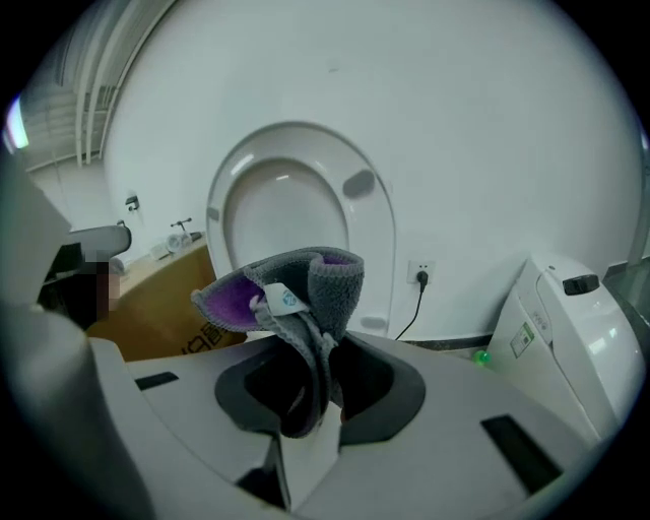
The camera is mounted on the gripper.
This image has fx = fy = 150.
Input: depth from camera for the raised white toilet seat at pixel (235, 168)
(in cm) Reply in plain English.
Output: The depth is 21.2 centimetres.
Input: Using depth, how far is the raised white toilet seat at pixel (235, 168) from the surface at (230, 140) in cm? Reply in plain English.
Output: roughly 34.7 centimetres
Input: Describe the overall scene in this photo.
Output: A gripper holds a piece of fabric in front of a white wall, with rounded white bathroom-style fixtures behind it. A cardboard box stands on the left, and a white appliance or bin-like object sits on the right. The view is a wide, circular fisheye image with dark corners.
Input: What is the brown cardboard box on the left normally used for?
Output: Packing, storing or shipping things.
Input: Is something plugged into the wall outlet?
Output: Yes, a black plug.
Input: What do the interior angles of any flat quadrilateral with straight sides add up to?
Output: They add up to 360 degrees.
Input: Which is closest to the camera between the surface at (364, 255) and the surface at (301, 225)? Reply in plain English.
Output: The surface at (364, 255) is nearer.
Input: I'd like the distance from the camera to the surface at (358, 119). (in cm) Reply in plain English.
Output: Close to 30.2 centimetres.
